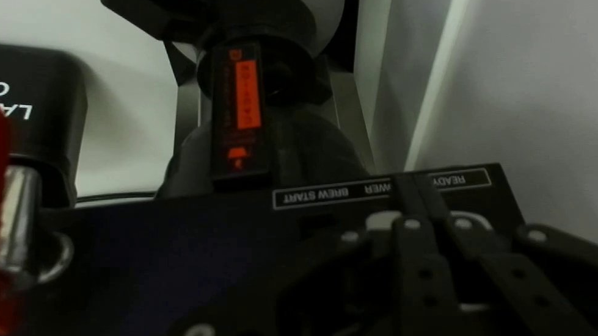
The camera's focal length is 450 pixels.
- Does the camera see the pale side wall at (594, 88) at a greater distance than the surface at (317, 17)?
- No
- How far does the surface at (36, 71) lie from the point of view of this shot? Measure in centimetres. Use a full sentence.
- In this image, the depth of the surface at (36, 71) is roughly 51 centimetres.
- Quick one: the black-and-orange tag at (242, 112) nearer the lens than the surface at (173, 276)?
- No
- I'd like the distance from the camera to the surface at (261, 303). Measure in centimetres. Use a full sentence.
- The camera sees the surface at (261, 303) at a depth of 10 centimetres.
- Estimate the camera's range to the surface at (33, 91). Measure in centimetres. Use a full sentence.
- The distance between the lens and the surface at (33, 91) is 49 centimetres.
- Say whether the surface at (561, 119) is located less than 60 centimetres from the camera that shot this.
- Yes
